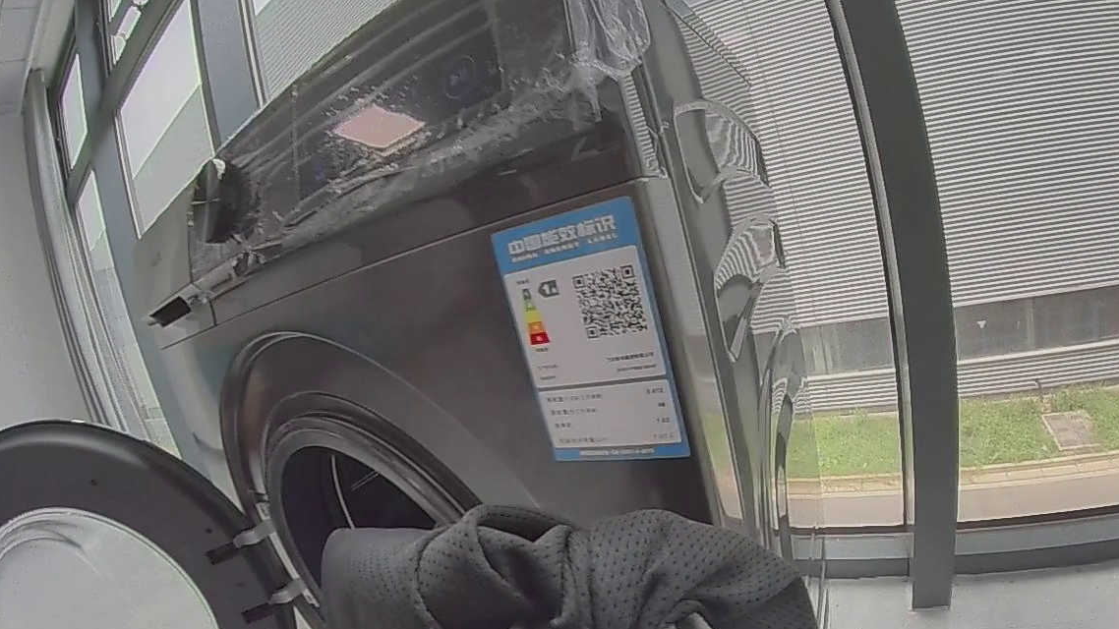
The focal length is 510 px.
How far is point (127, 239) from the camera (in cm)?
189.5
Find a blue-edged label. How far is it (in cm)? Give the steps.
Position in the image: (578, 282)
Opposite edges: (561, 215), (617, 458)
Size in pixels = sqrt((617 - 561)^2 + (458 - 215)^2) = 249 px
Real size: about 10.7 cm
Depth = focal length * real size / size in pixels = 510 * 10.7 / 249 = 21.9 cm
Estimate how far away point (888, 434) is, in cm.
75.8
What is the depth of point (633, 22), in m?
0.18
